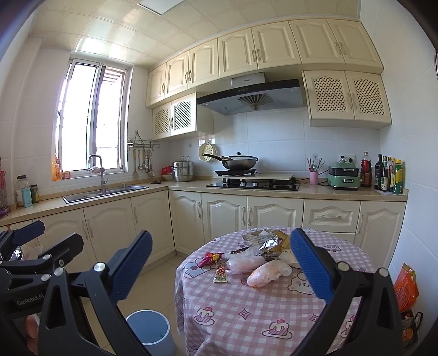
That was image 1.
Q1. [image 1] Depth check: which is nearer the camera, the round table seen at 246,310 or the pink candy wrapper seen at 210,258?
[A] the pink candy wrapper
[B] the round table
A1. [B]

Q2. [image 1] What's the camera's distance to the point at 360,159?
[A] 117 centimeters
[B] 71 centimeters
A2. [A]

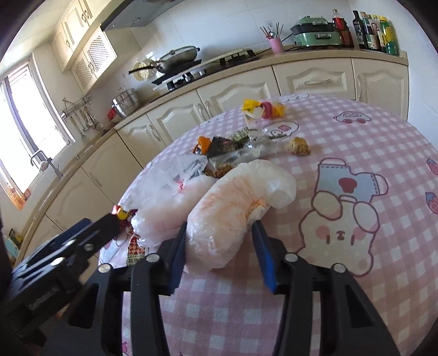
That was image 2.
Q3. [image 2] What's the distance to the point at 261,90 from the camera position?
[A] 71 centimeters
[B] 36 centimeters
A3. [A]

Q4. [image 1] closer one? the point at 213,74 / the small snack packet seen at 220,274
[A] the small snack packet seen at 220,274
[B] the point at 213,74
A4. [A]

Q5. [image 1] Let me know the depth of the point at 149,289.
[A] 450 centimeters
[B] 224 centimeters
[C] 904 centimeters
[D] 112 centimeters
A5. [D]

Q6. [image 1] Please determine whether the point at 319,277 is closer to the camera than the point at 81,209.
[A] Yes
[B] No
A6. [A]

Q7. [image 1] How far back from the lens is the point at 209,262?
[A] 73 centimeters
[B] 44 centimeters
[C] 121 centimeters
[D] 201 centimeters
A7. [B]

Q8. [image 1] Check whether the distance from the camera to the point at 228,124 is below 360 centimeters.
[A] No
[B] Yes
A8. [B]

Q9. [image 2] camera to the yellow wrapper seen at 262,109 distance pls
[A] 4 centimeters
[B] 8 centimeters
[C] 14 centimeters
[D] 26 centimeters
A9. [D]

